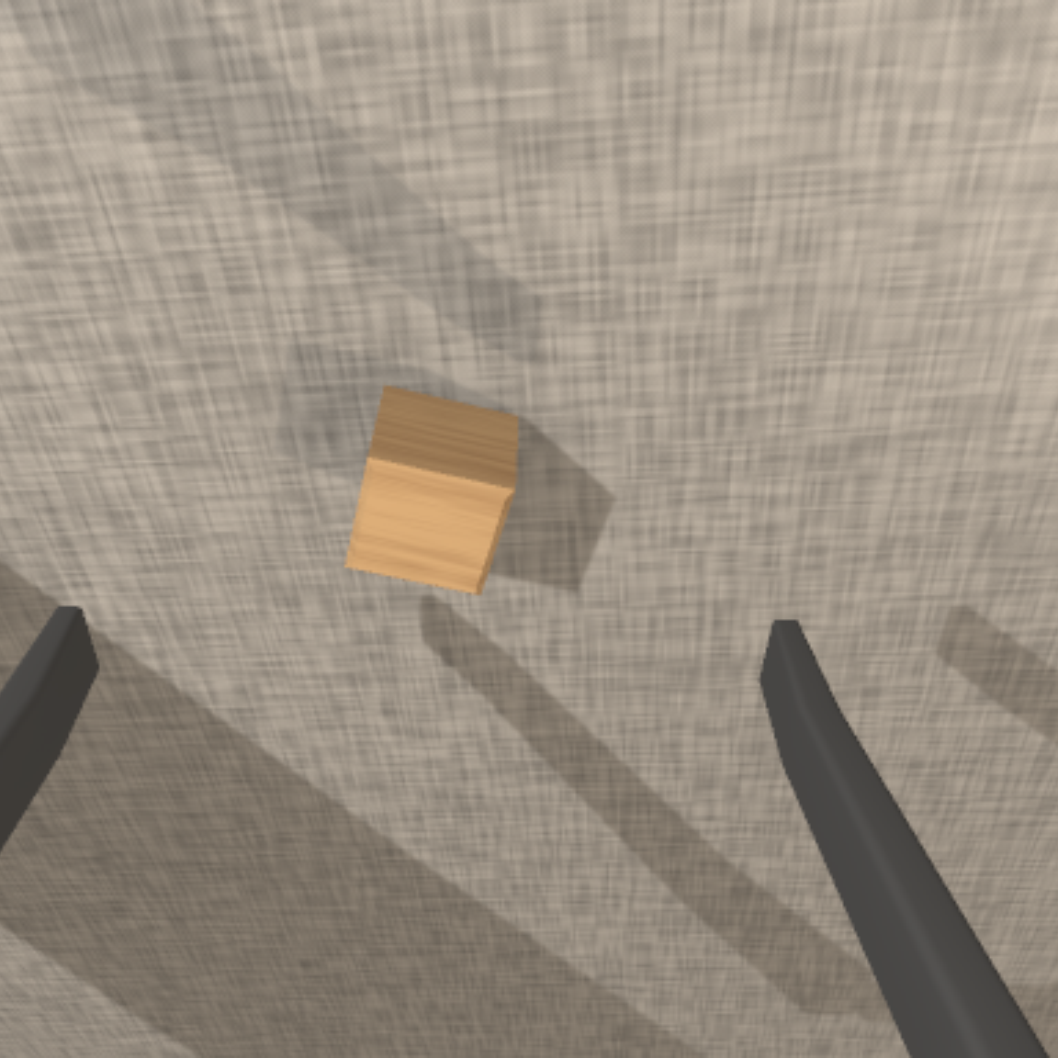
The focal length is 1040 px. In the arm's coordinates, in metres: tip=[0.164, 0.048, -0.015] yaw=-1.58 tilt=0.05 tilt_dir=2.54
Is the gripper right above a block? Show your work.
Block: pixel (433, 491)
Spot straight below the gripper: (445, 505)
Gap right in the image: about -0.002 m
Gap up in the image: about 0.003 m
Image right, in the arm's axes = (cos(yaw), sin(yaw)) = (cos(-1.58), sin(-1.58)) = (-0.009, -1.000)
Image up, in the arm's axes = (-sin(yaw), cos(yaw)) = (1.000, -0.009)
Move = gap right * image right + gap up * image up = -0.002 * (-0.009, -1.000) + 0.003 * (1.000, -0.009) = (0.003, 0.002) m
Target = tip + move = (0.164, 0.048) + (0.003, 0.002) = (0.167, 0.050) m
Distance to move = sqrt(0.003^2 + 0.002^2) = 0.004 m
Lined up (within 0.02 m)? 0.004 < 0.02, so yes
